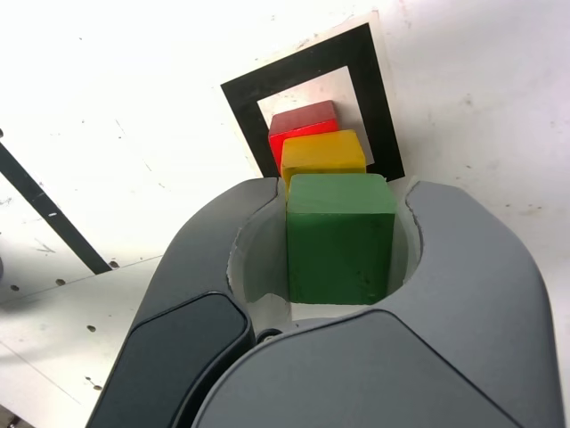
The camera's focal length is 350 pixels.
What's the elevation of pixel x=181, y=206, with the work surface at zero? Its height is 0.0 cm.
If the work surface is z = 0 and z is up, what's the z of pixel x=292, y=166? It's 7.9 cm up.
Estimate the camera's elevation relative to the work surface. It's 23.1 cm up.
